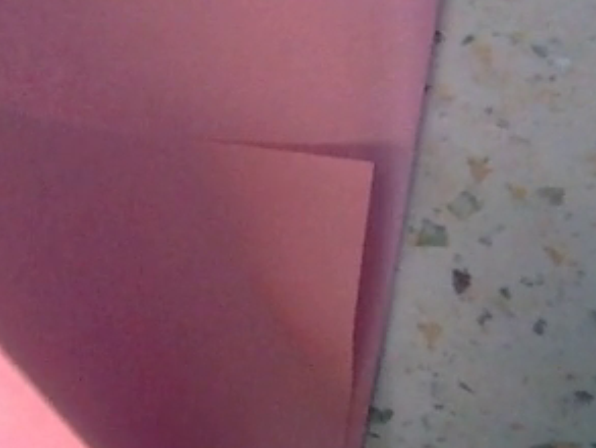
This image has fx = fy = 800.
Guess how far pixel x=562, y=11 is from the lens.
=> 8.6 centimetres
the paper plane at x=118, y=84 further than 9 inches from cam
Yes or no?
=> no
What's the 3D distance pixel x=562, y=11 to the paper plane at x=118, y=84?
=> 5.1 centimetres
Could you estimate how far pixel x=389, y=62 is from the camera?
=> 8.9 centimetres
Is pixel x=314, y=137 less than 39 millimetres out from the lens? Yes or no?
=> no
